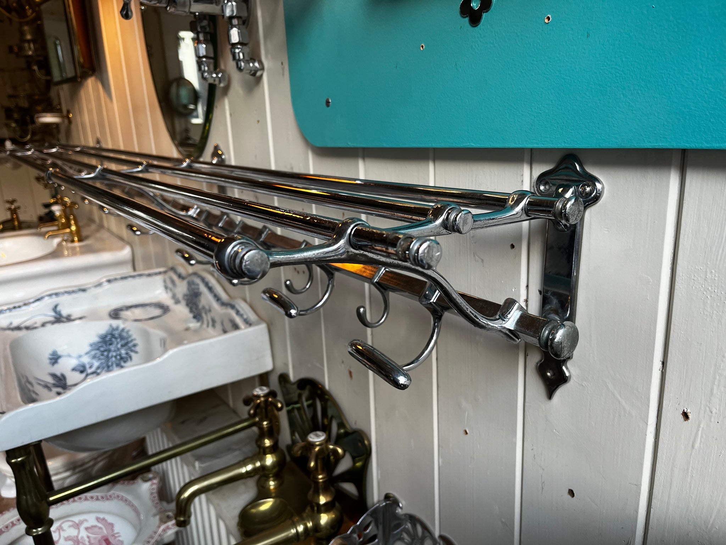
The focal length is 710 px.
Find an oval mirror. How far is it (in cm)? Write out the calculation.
Pixel: (178, 78)
Edge pixels: (162, 10), (197, 155)
Span in the image = √((197 − 162)² + (155 − 10)²) = 149 px
True span ≈ 35.5 cm
Distance from the camera = focal length × true span / span in the image = 710 × 35.5 / 149 = 169.2 cm
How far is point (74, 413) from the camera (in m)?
1.290
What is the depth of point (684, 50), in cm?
71.0
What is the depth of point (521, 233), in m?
0.893
